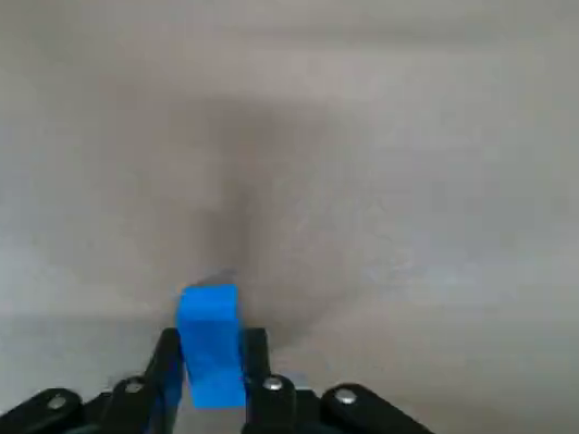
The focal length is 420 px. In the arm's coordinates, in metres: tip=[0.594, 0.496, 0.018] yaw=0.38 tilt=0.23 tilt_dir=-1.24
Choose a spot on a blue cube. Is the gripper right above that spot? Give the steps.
Blue cube: at (207, 330)
Going straight down, the gripper lands at: (216, 346)
Offset right in the image ≈ -0.002 m
Offset up in the image ≈ 0.020 m
Image right, in the arm's axes = (cos(yaw), sin(yaw)) = (cos(0.38), sin(0.38)) = (0.929, 0.371)
Image up, in the arm's axes = (-sin(yaw), cos(yaw)) = (-0.371, 0.929)
Move = offset right × image right + offset up × image up = -0.002 × (0.929, 0.371) + 0.020 × (-0.371, 0.929) = (-0.009, 0.018) m
Target = tip + move = (0.594, 0.496) + (-0.009, 0.018) = (0.585, 0.514) m
Length of the move = √((-0.009)² + 0.018²) = 0.02012 m
Lined up (within 0.02 m)? 0.02012 ≥ 0.02, so no
